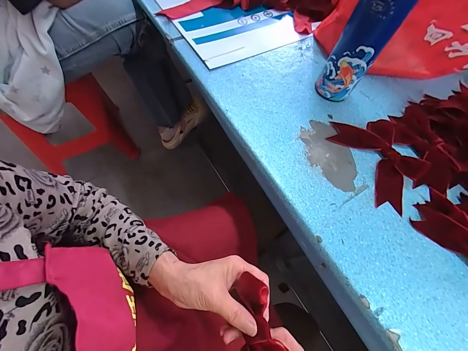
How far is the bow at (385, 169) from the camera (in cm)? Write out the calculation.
Opposite edges: (330, 122), (402, 199)
Physical span ≈ 16.3 cm
Span in pixels = √((402 − 330)² + (199 − 122)²) = 105 px
Focal length ≈ 230 px
Distance = focal length × physical span / span in pixels = 230 × 16.3 / 105 = 35.7 cm
